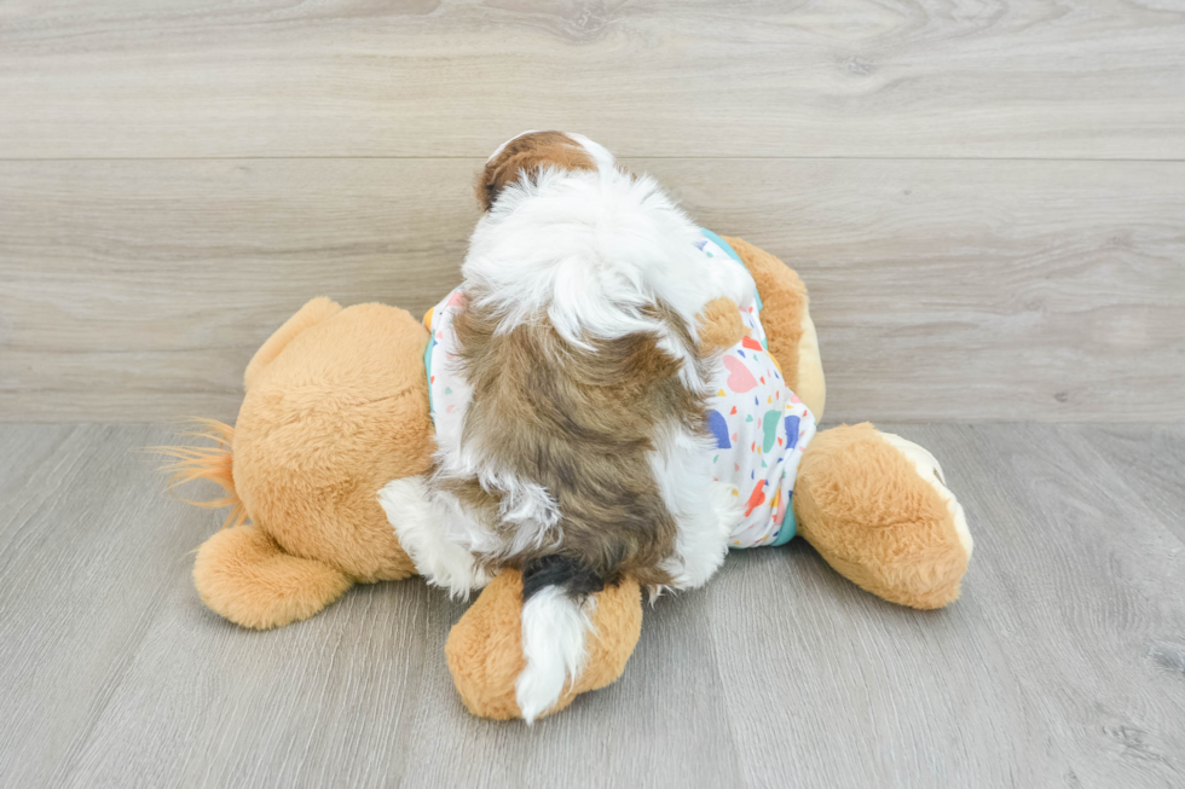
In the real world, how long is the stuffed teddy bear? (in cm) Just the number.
39.0
